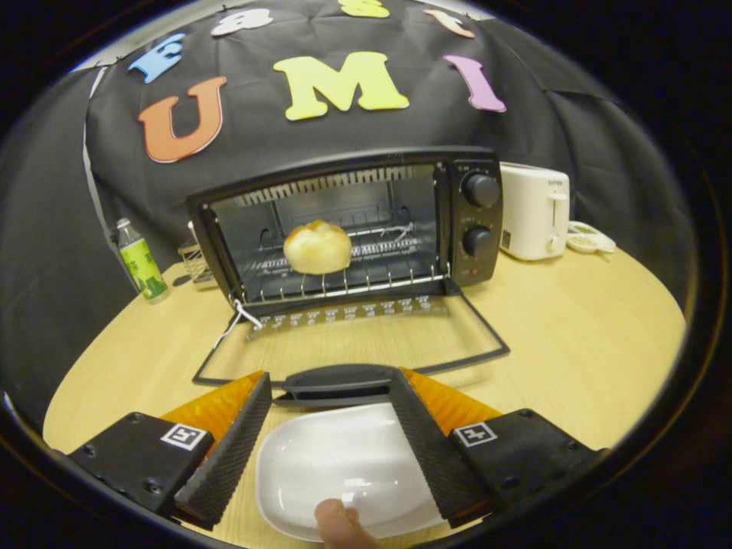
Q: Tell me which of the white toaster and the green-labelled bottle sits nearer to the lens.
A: The white toaster.
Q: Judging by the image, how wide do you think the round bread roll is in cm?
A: About 6.9 cm.
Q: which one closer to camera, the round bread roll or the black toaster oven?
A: The round bread roll.
